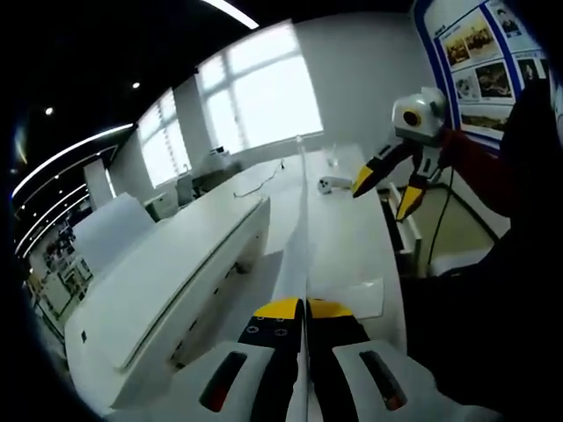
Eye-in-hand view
Prompt: What's the camera's distance to the point at (280, 84), in m? Reply in plain English.
Response: The point at (280, 84) lies at roughly 2.037 meters from the camera.

Prompt: Pick the farther one: the point at (391, 159) or the point at (259, 228). Reply in plain English.
Response: For the point at (391, 159) versus the point at (259, 228), the deeper object is the point at (259, 228).

Prompt: Estimate the distance from the camera to the point at (152, 123). Answer in m. Reply in plain English.
Response: The point at (152, 123) lies at roughly 2.692 meters from the camera.

Prompt: Estimate the camera's range to the point at (426, 95). Answer in m. Reply in plain English.
Response: The estimated depth of the point at (426, 95) from the camera is 0.170 meters.

Prompt: The point at (328, 105) nearer to the lens than the point at (376, 239)?
Response: no

Prompt: If you measured straight from the point at (328, 105) to the point at (259, 228) with a ruler, what would you get, in m? Reply in plain English.
Response: Between the point at (328, 105) and the point at (259, 228), the distance is 2.259 meters.

Prompt: How long would a straight line from the point at (426, 95) to the point at (280, 84) be, in m? Reply in plain English.
Response: The 3D distance between the point at (426, 95) and the point at (280, 84) comes to 2.456 meters.

